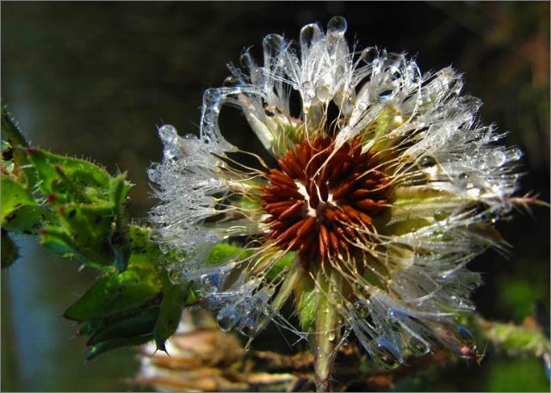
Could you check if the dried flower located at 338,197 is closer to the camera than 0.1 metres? yes
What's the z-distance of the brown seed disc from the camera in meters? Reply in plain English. Relative to the camera, the brown seed disc sits at a depth of 0.066 metres.
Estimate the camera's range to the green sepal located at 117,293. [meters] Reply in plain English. Looking through the camera, the green sepal located at 117,293 is about 0.064 metres away.
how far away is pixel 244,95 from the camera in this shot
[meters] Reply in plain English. From where the picture was taken, pixel 244,95 is about 0.070 metres away.
